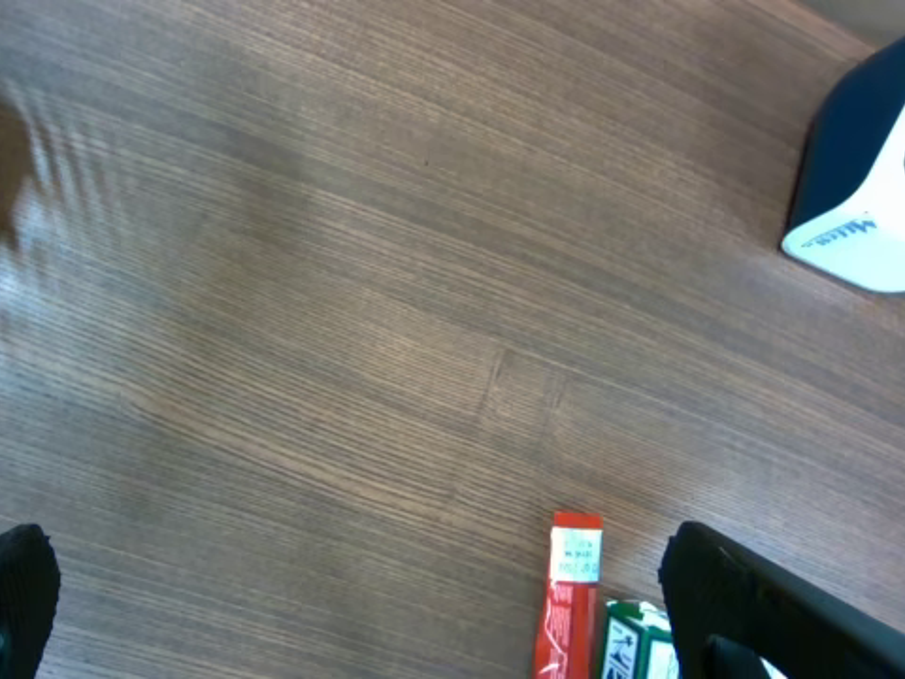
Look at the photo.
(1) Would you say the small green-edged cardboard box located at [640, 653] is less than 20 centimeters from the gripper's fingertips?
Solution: no
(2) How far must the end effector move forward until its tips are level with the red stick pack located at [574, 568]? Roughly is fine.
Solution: About 6 inches.
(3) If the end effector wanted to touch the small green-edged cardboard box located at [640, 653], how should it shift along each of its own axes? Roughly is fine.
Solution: The gripper should go 5 inches to the right, 7 inches down and 4 inches forward.
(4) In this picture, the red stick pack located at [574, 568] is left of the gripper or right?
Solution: That's right.
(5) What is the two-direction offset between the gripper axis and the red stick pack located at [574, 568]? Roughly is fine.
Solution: The in-plane displacement from the gripper axis to the red stick pack located at [574, 568] amounts to 4 inches to the right and 6 inches down.
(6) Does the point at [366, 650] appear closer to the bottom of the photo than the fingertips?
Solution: Yes.
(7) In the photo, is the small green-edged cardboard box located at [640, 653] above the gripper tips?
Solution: No.
